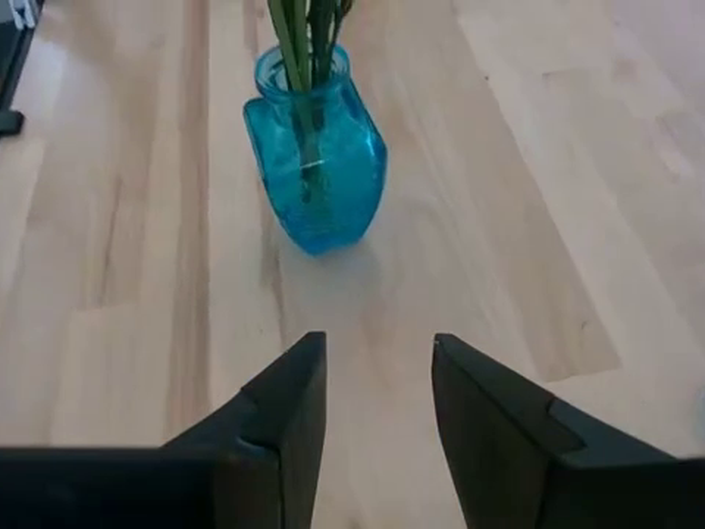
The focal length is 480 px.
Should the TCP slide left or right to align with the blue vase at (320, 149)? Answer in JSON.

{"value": "left"}

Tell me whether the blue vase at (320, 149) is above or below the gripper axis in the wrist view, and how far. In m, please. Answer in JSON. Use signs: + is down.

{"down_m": -0.027}

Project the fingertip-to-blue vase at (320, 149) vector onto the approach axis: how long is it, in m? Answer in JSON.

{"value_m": 0.157}

